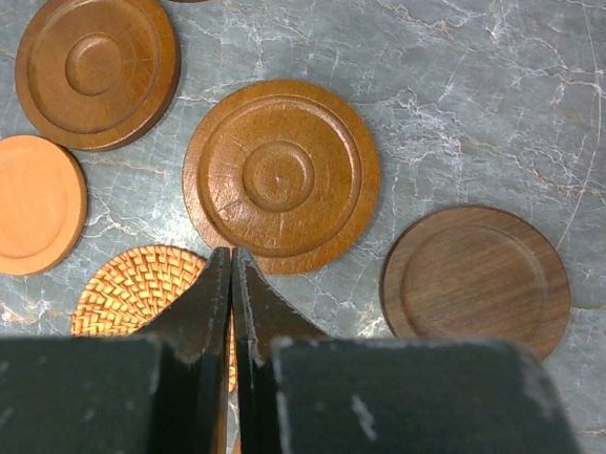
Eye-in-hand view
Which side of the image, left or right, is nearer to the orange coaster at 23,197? Left
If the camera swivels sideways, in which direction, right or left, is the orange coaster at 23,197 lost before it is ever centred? Right
